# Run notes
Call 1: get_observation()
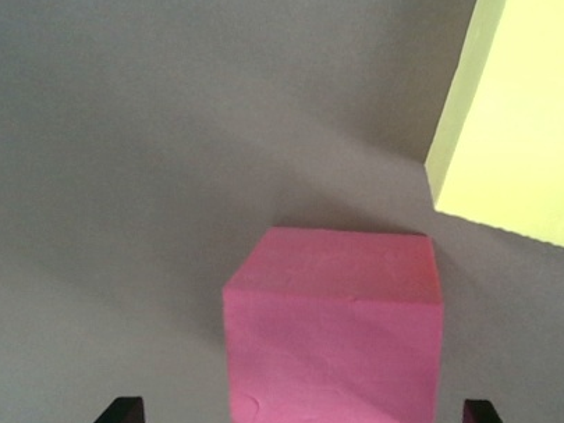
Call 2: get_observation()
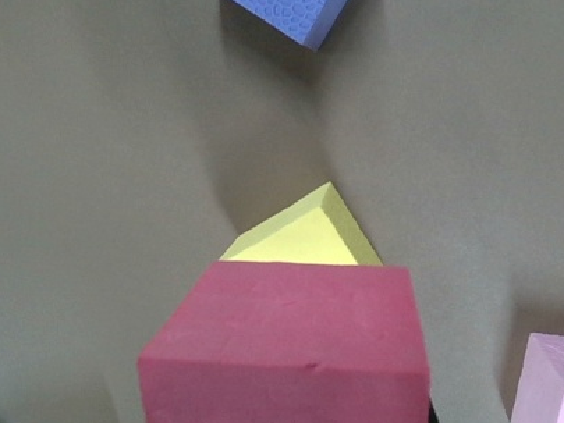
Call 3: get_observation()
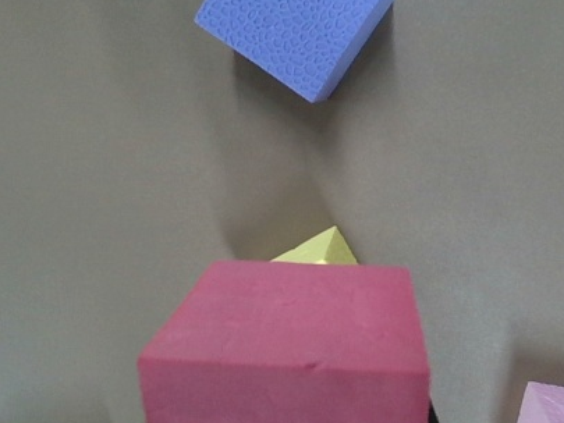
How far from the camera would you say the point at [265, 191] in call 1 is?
Maybe 20.0 cm.
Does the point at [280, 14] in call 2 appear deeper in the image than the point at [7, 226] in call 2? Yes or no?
No
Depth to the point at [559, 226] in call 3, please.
It's about 27.7 cm away.
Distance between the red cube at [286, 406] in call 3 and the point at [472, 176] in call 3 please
Looks like 20.6 cm.
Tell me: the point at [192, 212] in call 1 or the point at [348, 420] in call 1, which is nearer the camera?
The nearer one is the point at [348, 420] in call 1.
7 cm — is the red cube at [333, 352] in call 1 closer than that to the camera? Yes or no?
No
